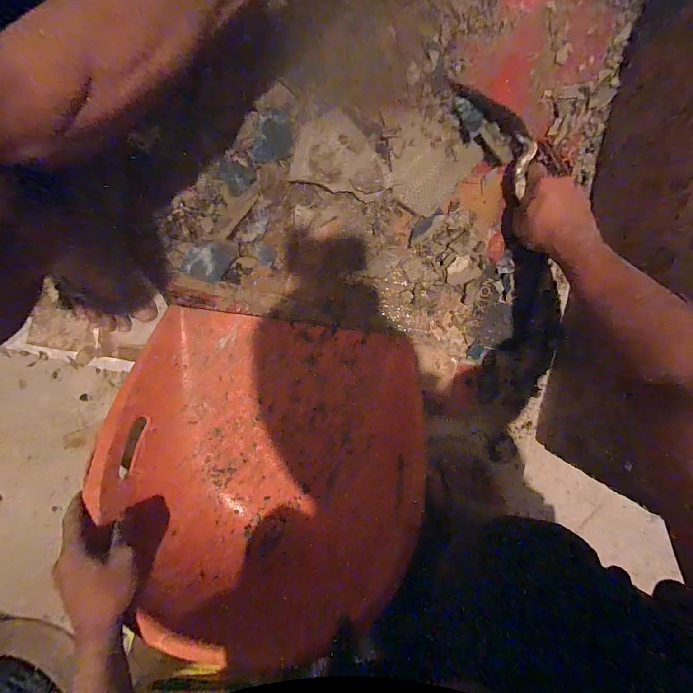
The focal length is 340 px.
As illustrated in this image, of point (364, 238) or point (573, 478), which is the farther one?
point (573, 478)

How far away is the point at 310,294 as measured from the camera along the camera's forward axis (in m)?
0.537

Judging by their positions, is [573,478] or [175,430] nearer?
[175,430]

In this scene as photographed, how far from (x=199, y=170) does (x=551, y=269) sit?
0.567 metres

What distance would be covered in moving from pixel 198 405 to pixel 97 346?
186 mm

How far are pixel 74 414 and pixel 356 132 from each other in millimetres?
625

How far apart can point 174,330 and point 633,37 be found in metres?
0.821

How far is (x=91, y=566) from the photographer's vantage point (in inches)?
15.34

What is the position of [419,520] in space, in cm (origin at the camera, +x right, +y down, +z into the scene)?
(11.4, 27.1, 53.0)

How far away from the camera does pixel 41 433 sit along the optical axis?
1.920ft

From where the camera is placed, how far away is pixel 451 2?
1.582 ft

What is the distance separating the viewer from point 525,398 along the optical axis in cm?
57.4

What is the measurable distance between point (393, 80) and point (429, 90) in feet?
0.182

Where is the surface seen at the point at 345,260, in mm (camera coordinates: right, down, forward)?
(-2, -134, 531)

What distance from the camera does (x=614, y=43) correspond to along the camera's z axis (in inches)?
20.30

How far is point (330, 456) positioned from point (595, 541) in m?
0.531

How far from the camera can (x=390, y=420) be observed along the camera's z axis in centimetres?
53.9

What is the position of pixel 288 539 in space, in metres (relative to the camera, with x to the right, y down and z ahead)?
(-0.094, 0.311, 0.548)

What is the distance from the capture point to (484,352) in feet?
1.819

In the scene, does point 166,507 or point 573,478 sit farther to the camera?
point 573,478

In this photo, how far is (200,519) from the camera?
1.754ft
